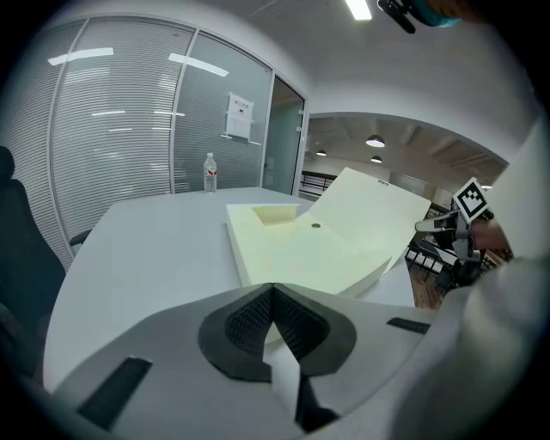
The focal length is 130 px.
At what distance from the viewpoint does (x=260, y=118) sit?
4.393 ft

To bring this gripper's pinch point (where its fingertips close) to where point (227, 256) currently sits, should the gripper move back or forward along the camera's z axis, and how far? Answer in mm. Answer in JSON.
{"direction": "forward", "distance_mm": 114}

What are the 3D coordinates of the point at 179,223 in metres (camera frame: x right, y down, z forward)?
(-0.255, 0.009, 0.313)

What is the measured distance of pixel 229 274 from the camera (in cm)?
18.5

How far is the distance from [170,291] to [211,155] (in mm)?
687

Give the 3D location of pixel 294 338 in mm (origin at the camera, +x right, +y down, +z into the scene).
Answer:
(17, 86, 75)

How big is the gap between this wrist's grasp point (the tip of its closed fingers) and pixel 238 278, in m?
0.096

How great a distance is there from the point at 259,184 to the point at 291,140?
3.599 feet

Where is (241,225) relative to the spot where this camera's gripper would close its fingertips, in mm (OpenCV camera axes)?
(-62, -45, 120)

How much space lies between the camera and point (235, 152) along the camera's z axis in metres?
1.305

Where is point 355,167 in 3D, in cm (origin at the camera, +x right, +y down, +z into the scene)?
(352.7, -227.1, 468.4)

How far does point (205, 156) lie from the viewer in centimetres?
109.0

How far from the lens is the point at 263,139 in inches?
58.98

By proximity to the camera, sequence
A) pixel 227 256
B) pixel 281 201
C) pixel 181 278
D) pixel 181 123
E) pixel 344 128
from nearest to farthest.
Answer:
pixel 181 278, pixel 227 256, pixel 281 201, pixel 181 123, pixel 344 128

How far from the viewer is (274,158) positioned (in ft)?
6.619

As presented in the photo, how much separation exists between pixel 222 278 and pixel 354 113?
8.614 ft

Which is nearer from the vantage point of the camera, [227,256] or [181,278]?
[181,278]

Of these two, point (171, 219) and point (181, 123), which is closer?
point (171, 219)

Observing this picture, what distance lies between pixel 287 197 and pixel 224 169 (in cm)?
86.9

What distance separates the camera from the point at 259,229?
0.223 m

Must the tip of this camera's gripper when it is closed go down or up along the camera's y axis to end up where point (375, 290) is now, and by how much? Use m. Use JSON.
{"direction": "down", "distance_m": 0.067}

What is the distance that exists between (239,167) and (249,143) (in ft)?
1.012

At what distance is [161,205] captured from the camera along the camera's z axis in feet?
1.390

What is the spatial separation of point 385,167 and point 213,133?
5966mm

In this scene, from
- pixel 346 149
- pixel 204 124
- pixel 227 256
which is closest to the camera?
pixel 227 256

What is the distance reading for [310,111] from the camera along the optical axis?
190.8cm

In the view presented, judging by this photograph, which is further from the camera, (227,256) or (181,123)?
(181,123)
